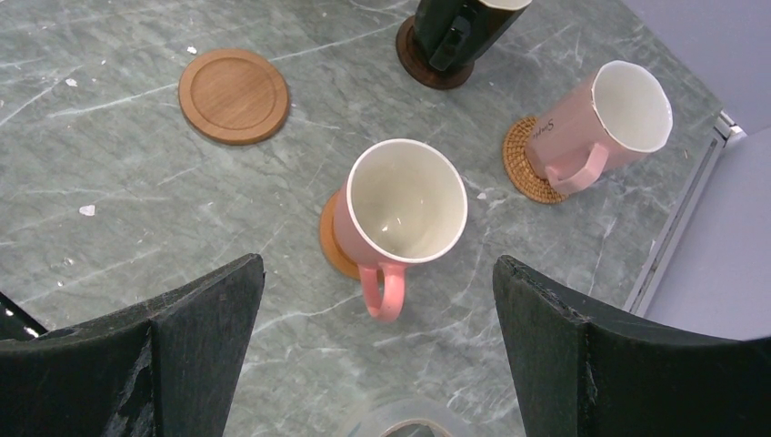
If the pink mug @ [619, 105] gets towed away from the middle of the image, which side goes last, left or right? Return JSON.
Answer: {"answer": "left"}
Which side of the pink mug do I nudge, left or right, so it ends up farther from the middle of the image? Return JSON.
Answer: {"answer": "left"}
